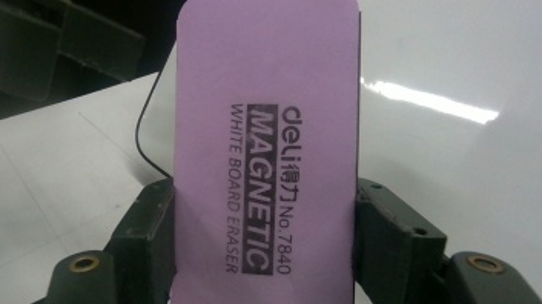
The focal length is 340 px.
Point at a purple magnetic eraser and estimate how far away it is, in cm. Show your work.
Pixel: (266, 123)
Edges: (175, 182), (355, 186)
Apparent size = sqrt((355 - 175)^2 + (186 - 182)^2) = 180 px
True size: about 4.4 cm
Distance = focal length * true size / apparent size = 340 * 4.4 / 180 = 8.3 cm
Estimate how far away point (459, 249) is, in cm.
13.9
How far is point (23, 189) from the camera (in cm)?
29.8
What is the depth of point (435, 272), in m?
0.063
